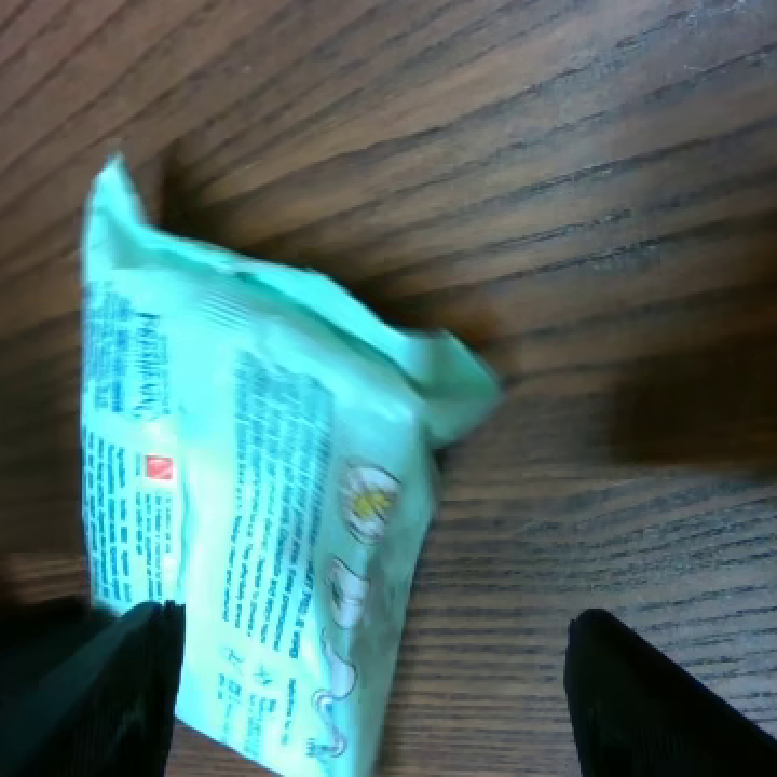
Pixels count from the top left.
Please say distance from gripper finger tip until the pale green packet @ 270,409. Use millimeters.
~39 millimeters
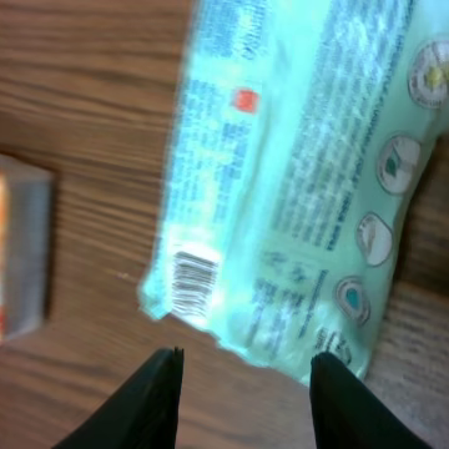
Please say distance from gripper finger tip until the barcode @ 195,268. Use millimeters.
~37 millimeters
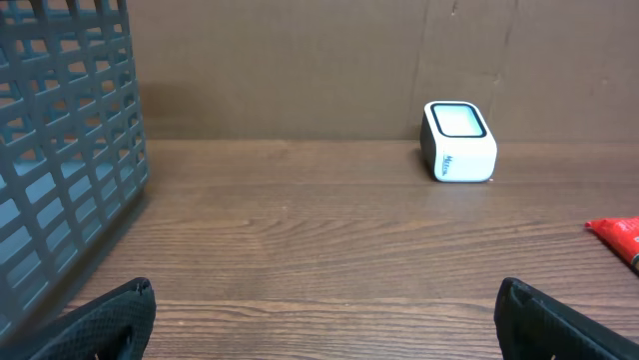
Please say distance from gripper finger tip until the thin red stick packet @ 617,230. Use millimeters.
~417 millimeters
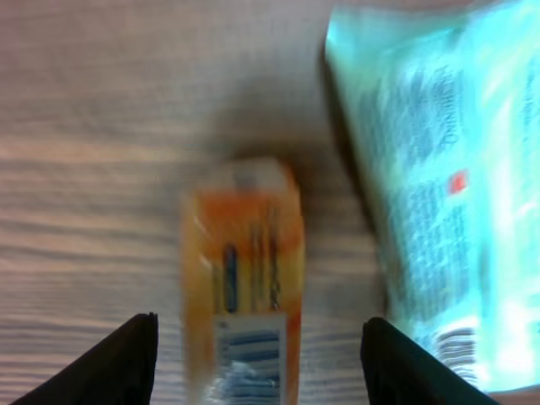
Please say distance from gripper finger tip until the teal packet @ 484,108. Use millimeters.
~81 millimeters
